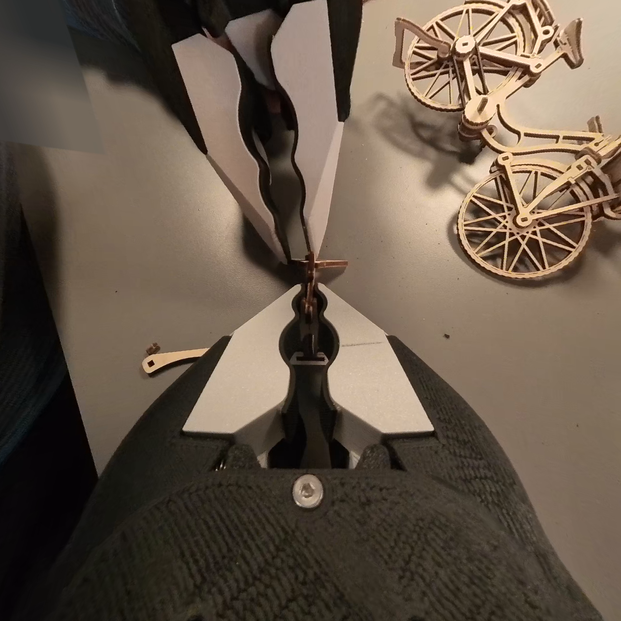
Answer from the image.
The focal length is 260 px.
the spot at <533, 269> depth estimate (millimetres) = 152
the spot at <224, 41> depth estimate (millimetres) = 123
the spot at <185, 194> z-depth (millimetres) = 177
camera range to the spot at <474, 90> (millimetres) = 155
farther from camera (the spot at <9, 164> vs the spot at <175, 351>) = spot at <9, 164>
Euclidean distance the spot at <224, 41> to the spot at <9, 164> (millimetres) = 186
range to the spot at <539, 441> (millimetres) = 127
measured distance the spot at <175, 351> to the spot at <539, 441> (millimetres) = 192
